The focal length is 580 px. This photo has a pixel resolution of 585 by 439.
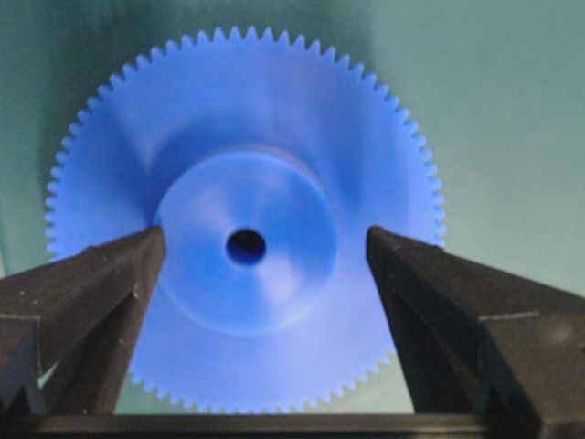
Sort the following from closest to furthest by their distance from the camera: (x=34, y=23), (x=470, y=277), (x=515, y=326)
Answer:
(x=515, y=326) < (x=470, y=277) < (x=34, y=23)

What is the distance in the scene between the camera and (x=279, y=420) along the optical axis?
8.3 centimetres

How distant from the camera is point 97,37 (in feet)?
0.575

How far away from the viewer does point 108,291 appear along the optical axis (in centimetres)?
11.8

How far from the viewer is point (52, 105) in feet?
0.589

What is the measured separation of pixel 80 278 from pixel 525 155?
140mm

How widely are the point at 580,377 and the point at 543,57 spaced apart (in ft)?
0.397

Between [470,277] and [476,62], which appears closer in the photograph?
[470,277]

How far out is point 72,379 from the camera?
0.411 feet

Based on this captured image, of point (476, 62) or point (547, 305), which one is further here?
point (476, 62)

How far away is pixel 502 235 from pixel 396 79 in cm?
6.1

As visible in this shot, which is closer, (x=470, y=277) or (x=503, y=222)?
(x=470, y=277)

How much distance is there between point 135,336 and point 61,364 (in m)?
0.019

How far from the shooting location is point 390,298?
145 mm

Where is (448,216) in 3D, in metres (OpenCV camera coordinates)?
(0.054, 0.000, 0.188)

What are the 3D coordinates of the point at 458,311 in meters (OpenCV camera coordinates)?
(0.032, 0.017, 0.104)

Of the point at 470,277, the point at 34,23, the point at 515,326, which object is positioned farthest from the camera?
the point at 34,23

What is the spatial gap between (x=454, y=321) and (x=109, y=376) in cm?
7.4

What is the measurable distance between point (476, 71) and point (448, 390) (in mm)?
101

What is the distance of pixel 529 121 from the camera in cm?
18.2

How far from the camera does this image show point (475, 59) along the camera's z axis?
179mm

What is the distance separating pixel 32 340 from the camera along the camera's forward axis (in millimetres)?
88

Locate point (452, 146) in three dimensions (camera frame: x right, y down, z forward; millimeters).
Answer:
(54, -22, 183)
